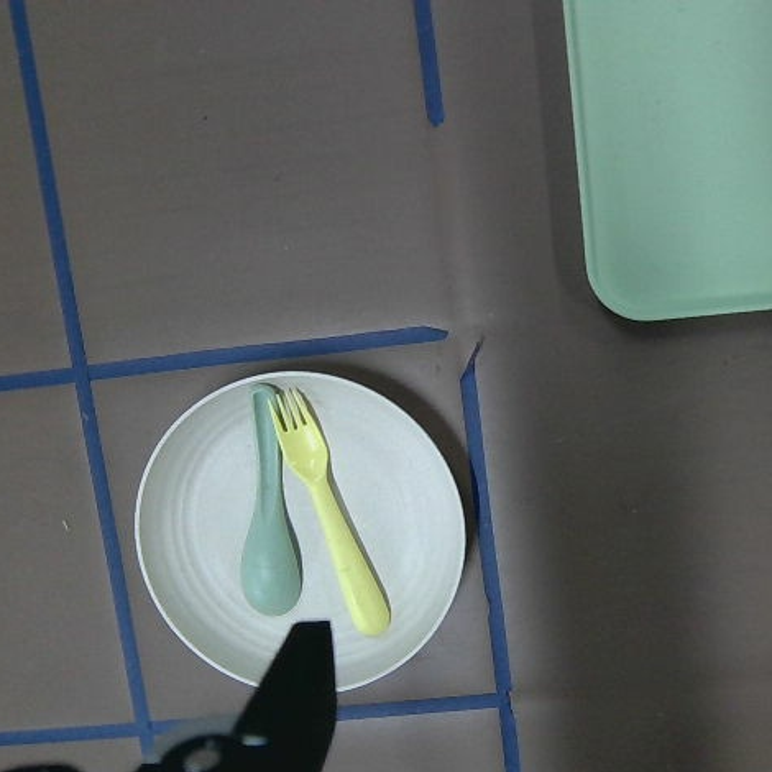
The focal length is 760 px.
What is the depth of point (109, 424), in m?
0.474
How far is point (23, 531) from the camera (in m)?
0.484
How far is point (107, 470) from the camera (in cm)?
47.8
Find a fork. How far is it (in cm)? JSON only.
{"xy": [303, 442], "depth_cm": 46.3}
